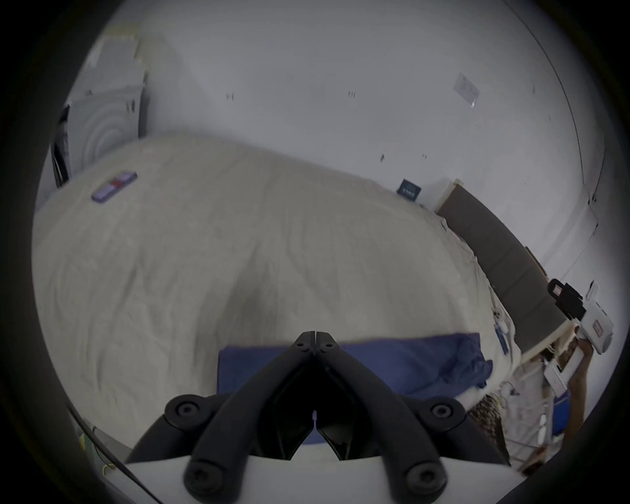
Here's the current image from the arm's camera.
**camera to the surface at (334, 137) distance pls**
approximately 94.1 cm

**Can you tell how far the surface at (348, 167) is from the camera?**
approximately 107.0 cm

**Is the surface at (174, 155) nearer the camera than the surface at (178, 123), or is it the reverse?**
the surface at (174, 155)

